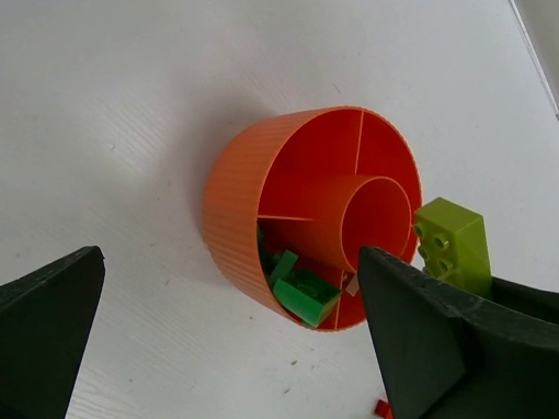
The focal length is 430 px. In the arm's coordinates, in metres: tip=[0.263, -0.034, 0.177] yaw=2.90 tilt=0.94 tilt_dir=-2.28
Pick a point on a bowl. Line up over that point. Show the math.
Bowl: at (236, 203)
Going straight down, the gripper lands at: (107, 216)
Offset right in the picture ~ 0.061 m
Offset up in the picture ~ 0.010 m
Picture right, in the arm's axes = (cos(yaw), sin(yaw)) = (cos(2.90), sin(2.90)) = (-0.971, 0.239)
Picture up, in the arm's axes = (-sin(yaw), cos(yaw)) = (-0.239, -0.971)
Move = offset right * picture right + offset up * picture up = 0.061 * (-0.971, 0.239) + 0.010 * (-0.239, -0.971) = (-0.062, 0.005) m
Target = tip + move = (0.263, -0.034) + (-0.062, 0.005) = (0.201, -0.029) m
Distance to move = sqrt((-0.062)**2 + 0.005**2) = 0.062 m
Lined up before the move (within 0.02 m)? 0.062 >= 0.02, so no
